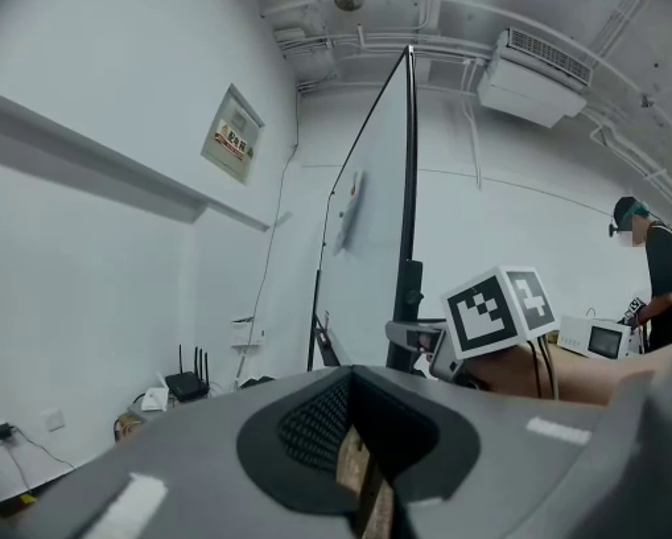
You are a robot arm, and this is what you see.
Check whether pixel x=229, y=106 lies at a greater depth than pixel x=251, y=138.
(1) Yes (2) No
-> (2)
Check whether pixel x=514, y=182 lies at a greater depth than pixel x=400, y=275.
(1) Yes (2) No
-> (1)
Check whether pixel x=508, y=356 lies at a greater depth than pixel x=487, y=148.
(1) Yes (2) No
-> (2)
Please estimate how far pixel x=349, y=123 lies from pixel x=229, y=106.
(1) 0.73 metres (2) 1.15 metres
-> (2)
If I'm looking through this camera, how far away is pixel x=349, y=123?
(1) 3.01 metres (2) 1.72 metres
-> (2)
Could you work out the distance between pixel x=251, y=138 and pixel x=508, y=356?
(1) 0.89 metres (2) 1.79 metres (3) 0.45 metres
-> (2)
